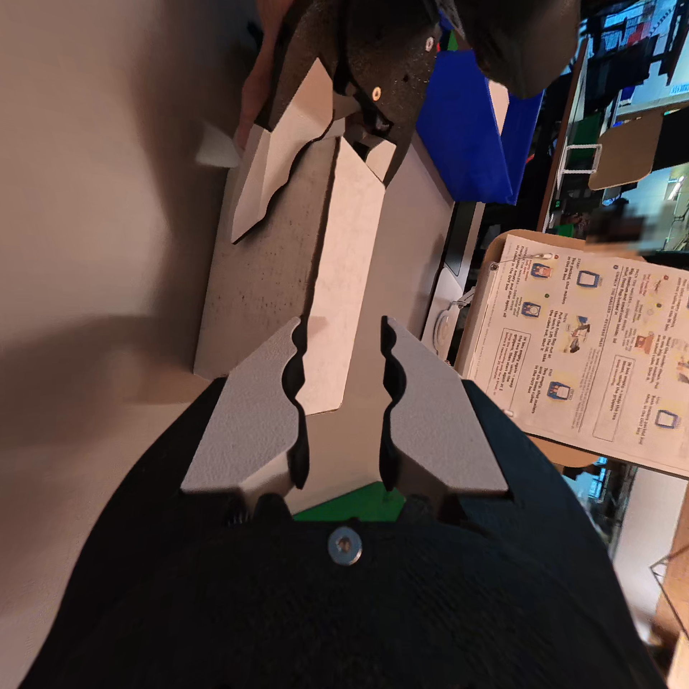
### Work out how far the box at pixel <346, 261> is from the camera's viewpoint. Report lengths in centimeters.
That's 16.9 cm.

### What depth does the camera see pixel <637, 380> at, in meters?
Depth: 0.428 m.

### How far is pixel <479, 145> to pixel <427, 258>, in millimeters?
Around 169 mm, point to point.

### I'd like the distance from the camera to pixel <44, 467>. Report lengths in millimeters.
Estimated at 165 mm.

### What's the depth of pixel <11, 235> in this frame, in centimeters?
Looks like 13.9 cm.

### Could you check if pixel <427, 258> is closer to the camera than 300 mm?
Nope

